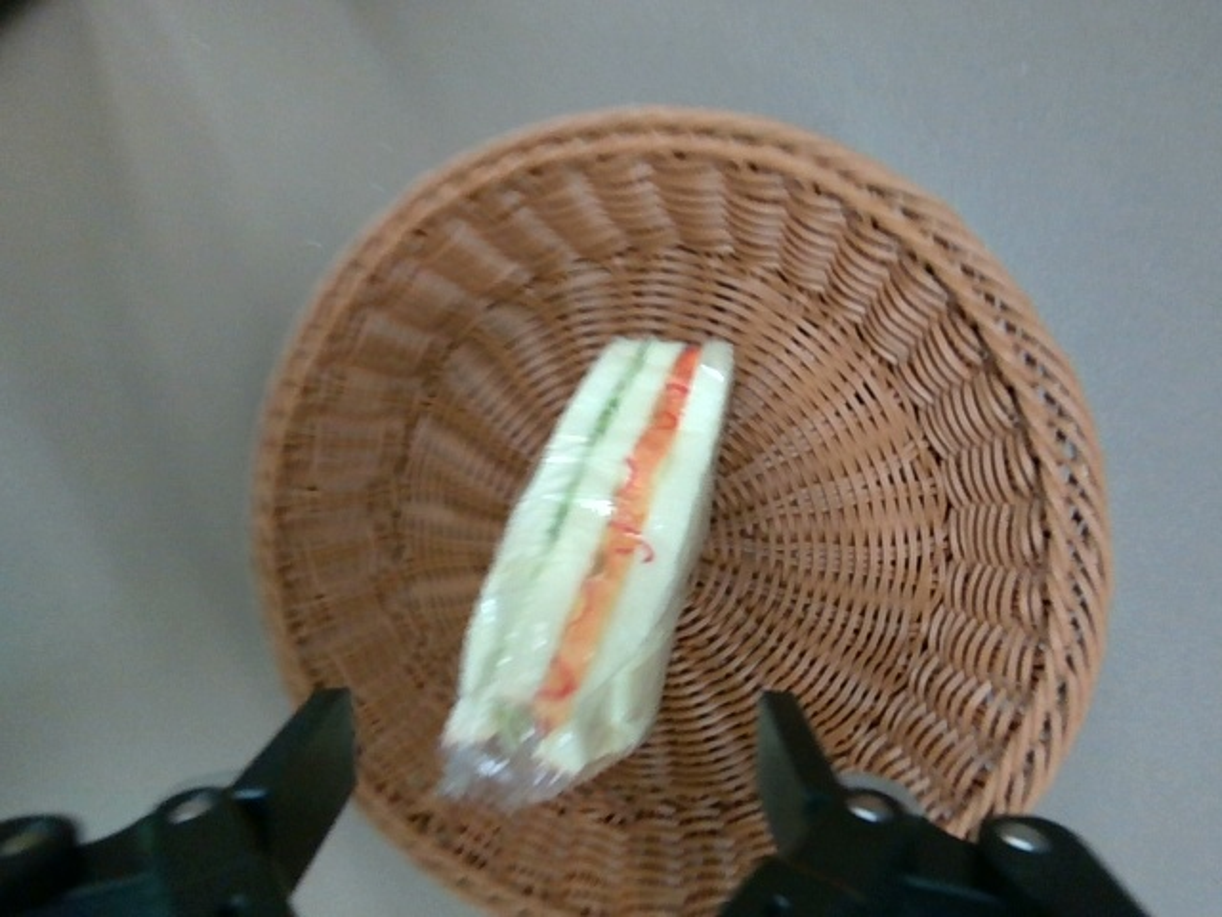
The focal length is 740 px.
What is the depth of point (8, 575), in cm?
38.9
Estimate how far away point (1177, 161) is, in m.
0.25
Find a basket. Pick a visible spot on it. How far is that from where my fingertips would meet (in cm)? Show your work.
Where the fingertips would meet: pixel (561, 705), depth ≈ 16.3 cm
Basket: pixel (905, 568), depth ≈ 26.7 cm
Ahead = object depth - fingertip depth = 26.7 - 16.3 = 10.4 cm
Right of the fingertips ≈ 11.7 cm
Down from the fingertips ≈ -1.6 cm
Straight-line distance = √(ahead² + right² + down²) = √(10.4² + 11.7² + (-1.6)²) = 15.7 cm
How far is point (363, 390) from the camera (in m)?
0.29
